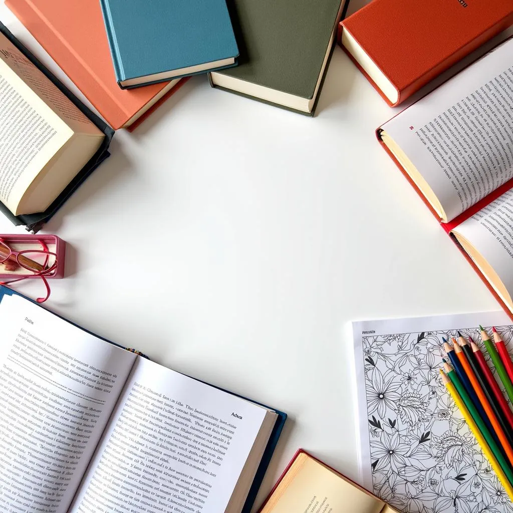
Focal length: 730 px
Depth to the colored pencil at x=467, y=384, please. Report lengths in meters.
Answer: 0.65 meters
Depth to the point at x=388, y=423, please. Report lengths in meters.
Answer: 0.66 meters
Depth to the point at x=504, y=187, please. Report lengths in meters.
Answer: 0.66 meters
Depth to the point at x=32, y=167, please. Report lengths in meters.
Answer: 0.65 meters
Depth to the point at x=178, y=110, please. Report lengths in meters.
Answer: 0.70 meters
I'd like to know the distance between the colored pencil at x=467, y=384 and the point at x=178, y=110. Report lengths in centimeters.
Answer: 37 centimeters
